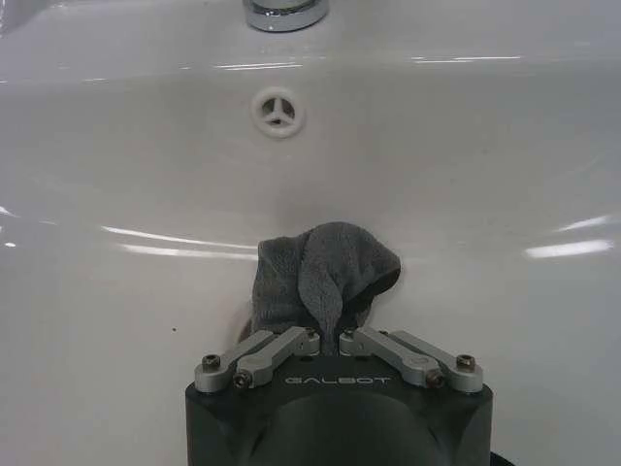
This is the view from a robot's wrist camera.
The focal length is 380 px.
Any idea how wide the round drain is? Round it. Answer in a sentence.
That'd be about 1 inch.

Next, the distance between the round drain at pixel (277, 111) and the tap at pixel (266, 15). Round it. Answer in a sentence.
I'd say 2 inches.

